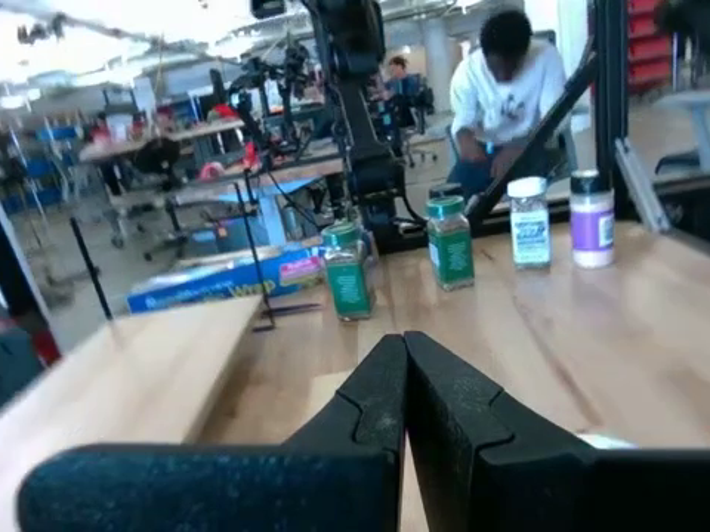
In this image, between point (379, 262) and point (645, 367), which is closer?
point (645, 367)

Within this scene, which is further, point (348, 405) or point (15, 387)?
point (15, 387)

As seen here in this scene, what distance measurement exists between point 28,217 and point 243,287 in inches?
153.19

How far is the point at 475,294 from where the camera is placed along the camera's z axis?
0.56 meters

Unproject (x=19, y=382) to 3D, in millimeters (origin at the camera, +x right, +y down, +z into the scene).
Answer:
(-1572, 545, 2242)

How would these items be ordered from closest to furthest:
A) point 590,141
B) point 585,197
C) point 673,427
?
point 673,427 → point 585,197 → point 590,141

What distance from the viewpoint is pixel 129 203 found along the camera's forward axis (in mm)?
3851

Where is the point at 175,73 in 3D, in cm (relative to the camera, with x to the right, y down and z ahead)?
(-138.7, -149.1, 371.4)

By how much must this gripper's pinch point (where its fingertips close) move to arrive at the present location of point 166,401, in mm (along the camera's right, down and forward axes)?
(-163, 88, 275)

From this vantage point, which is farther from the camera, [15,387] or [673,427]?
[15,387]

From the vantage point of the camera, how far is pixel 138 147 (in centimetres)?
379.2

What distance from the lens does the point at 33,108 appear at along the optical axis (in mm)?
3716

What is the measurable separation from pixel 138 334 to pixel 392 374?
51.2cm

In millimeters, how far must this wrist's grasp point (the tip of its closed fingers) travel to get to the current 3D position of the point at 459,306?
447

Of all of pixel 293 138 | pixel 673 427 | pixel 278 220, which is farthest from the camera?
pixel 293 138

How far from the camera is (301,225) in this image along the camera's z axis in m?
2.39

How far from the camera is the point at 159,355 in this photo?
466mm

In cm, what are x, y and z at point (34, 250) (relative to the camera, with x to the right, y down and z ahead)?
(-243.3, -11.9, 364.5)

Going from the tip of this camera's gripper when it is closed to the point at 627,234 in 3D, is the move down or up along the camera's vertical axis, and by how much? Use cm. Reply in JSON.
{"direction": "up", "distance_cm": 6.4}

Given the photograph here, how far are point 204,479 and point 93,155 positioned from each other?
4415 millimetres

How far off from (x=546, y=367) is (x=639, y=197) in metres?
0.41

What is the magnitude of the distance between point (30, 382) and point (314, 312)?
2243 millimetres

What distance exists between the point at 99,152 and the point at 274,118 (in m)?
2.02

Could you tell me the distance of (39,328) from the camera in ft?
7.31

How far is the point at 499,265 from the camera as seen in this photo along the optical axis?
63.1 centimetres

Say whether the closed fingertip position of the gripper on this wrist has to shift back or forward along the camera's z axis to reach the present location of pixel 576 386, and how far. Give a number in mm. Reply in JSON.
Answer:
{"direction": "forward", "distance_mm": 263}

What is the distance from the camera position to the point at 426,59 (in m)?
3.28
